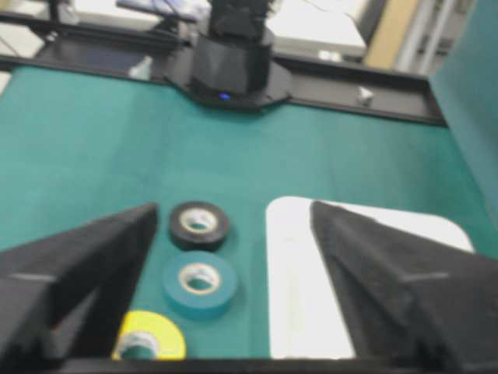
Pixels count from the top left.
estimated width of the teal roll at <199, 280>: 68mm
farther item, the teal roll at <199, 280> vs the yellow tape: The teal roll
